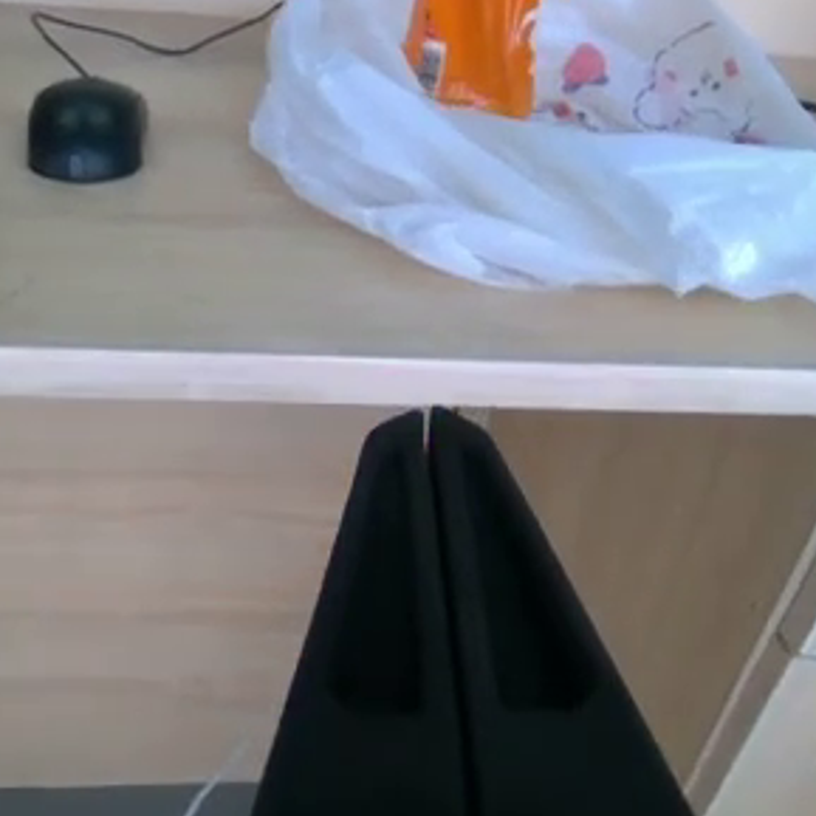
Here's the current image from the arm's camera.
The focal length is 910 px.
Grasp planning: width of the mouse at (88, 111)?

5.1 centimeters

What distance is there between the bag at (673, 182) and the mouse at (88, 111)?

26.6 centimeters

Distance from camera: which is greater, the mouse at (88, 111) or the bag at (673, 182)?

The mouse

